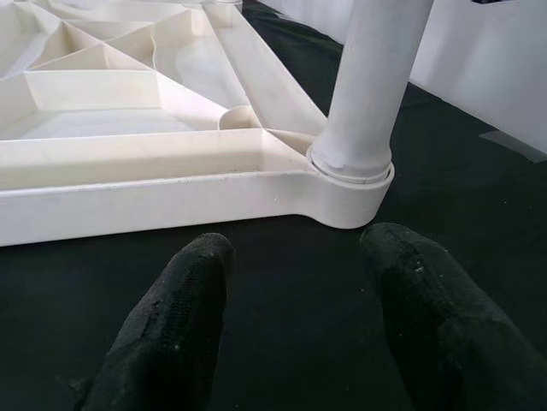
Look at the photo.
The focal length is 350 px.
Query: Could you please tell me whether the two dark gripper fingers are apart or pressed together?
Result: Apart
Query: Give the depth of the surface at (454,137) relative to the camera. (Unit: centimetres)
Result: about 33.4 centimeters
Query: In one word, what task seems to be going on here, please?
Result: Assembly
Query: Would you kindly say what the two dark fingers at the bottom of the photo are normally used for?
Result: They are used for gripping and holding objects.
